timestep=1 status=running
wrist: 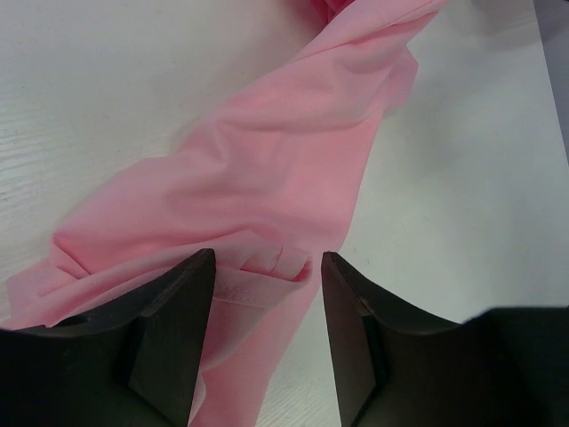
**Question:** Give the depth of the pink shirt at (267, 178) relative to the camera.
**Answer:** 20.0 cm

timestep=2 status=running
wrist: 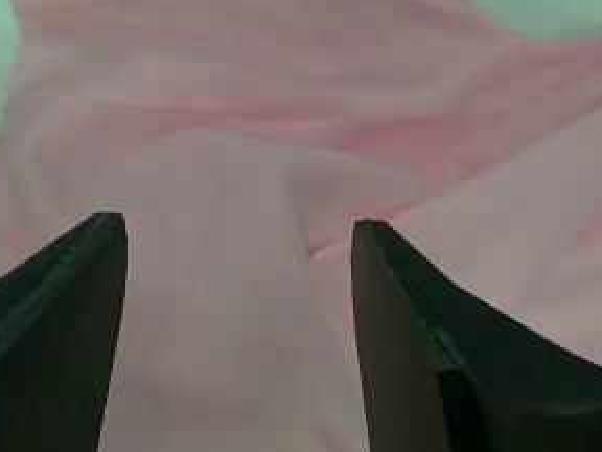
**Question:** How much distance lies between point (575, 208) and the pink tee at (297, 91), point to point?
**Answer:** 10.5 cm

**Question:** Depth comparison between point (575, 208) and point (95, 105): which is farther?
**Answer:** point (575, 208)

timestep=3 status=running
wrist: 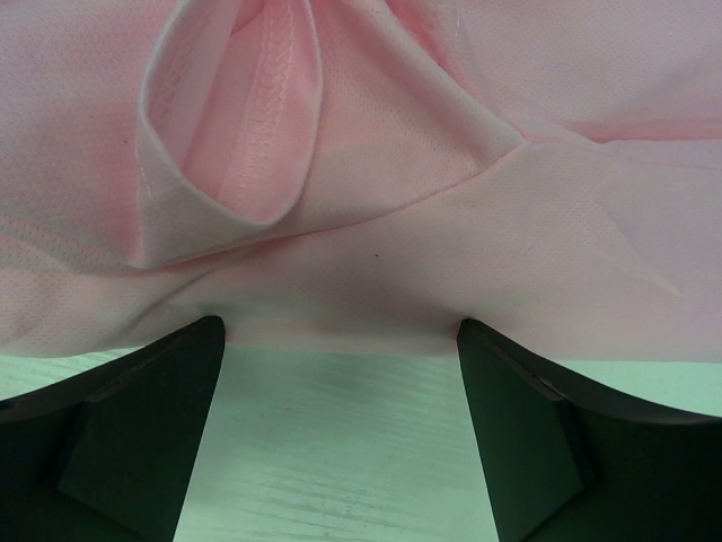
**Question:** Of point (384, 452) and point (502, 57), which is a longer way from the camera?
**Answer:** point (384, 452)

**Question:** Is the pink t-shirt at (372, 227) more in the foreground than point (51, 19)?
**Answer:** no

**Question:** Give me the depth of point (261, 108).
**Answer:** 13.6 cm

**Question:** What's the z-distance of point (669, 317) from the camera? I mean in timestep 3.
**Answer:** 17.9 cm

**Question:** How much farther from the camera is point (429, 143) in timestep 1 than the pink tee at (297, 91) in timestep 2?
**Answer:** 4.4 cm

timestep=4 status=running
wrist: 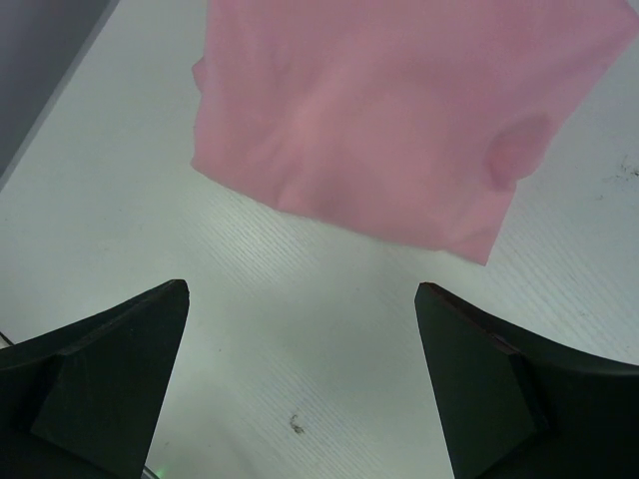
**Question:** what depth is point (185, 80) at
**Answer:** 24.4 cm

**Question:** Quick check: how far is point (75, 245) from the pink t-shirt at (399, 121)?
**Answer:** 24.8 cm

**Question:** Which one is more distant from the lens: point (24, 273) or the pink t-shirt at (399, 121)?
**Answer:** point (24, 273)

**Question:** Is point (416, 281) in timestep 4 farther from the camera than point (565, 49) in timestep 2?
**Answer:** no

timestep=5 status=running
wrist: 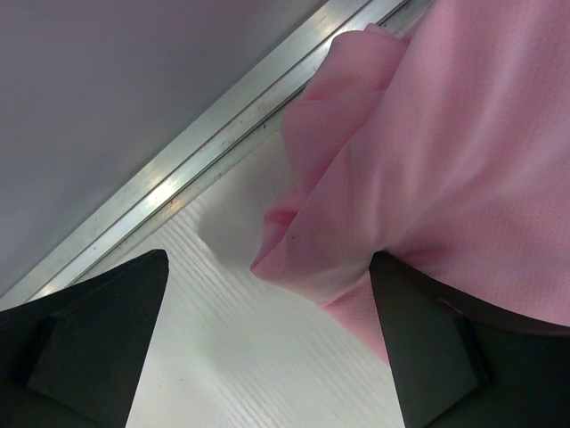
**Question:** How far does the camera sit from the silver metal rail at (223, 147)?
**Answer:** 16.5 cm

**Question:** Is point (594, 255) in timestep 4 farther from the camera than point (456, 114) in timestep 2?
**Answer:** no

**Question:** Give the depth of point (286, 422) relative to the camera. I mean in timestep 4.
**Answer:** 29.4 cm

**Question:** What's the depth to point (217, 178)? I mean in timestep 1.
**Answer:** 18.1 cm

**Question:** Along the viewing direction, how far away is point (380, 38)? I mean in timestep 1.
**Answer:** 20.2 cm

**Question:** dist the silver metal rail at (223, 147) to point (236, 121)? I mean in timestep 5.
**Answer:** 1.3 cm

